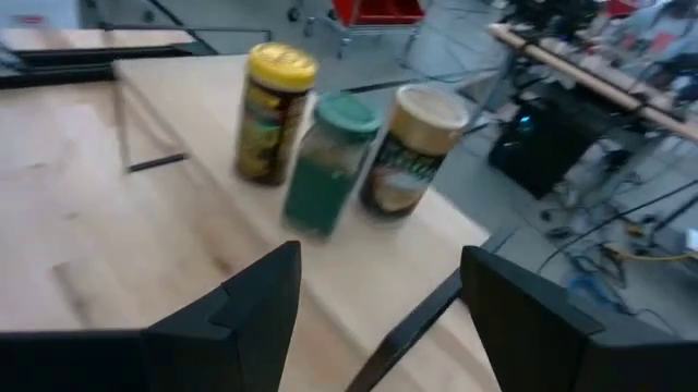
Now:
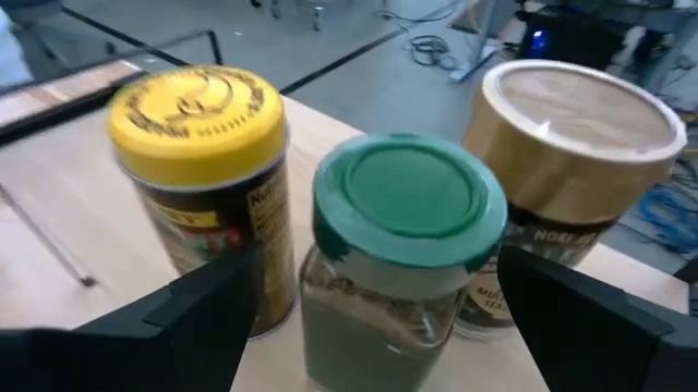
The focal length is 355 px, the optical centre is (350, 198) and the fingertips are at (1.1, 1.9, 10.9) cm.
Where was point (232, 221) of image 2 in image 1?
[282, 108]
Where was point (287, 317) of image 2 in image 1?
[281, 185]
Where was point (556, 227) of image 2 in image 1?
[411, 150]
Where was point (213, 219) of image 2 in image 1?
[276, 103]
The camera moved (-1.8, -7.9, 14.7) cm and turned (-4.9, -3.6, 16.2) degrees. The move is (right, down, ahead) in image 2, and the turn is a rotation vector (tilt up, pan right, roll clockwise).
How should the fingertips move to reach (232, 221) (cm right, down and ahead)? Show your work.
In image 1: (282, 108)
Lens distortion: small
With the camera's turn undone = (282, 108) rotated by (4.9, 3.6, -16.2) degrees = (276, 97)
Parallax in y = 97 − 221 = -124 px
Pixels from centre = 97 − 198 = -101 px
Depth = (focal length × move down − pixels from centre × move ahead) / parallax = (355 × (-7.9) − (-101) × 14.7) / (-124) = (-2804.5 − (-1484.7)) / (-124) = -1319.8 / (-124) = 10.6 cm
Right of the camera = (x − centre x) × depth / focal length = (232 − 350) × 10.6 / 355 = -3.5 cm
Down from the camera = (y − centre y) × depth / focal length = (221 − 198) × 10.6 / 355 = 0.7 cm
From the fingertips = (right, down, depth) − fingertips = (-3.5, 0.7, 10.6) − (1.1, 1.9, 10.9) = (-4.6, -1.2, -0.3) cm
Between the fingers? maybe
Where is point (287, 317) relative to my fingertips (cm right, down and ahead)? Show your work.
In image 1: (281, 185)
Lens distortion: small
With the camera's turn undone = (281, 185) rotated by (4.9, 3.6, -16.2) degrees = (298, 172)
Parallax in y = 172 − 317 = -145 px
Pixels from centre = 172 − 198 = -26 px
Depth = (focal length × move down − pixels from centre × move ahead) / parallax = (355 × (-7.9) − (-26) × 14.7) / (-145) = (-2804.5 − (-382.2)) / (-145) = -2422.3 / (-145) = 16.7 cm
Right of the camera = (x − centre x) × depth / focal length = (287 − 350) × 16.7 / 355 = -3.0 cm
Down from the camera = (y − centre y) × depth / focal length = (317 − 198) × 16.7 / 355 = 5.6 cm
From the fingertips = (right, down, depth) − fingertips = (-3.0, 5.6, 16.7) − (1.1, 1.9, 10.9) = (-4.1, 3.7, 5.8) cm
Between the fingers? no
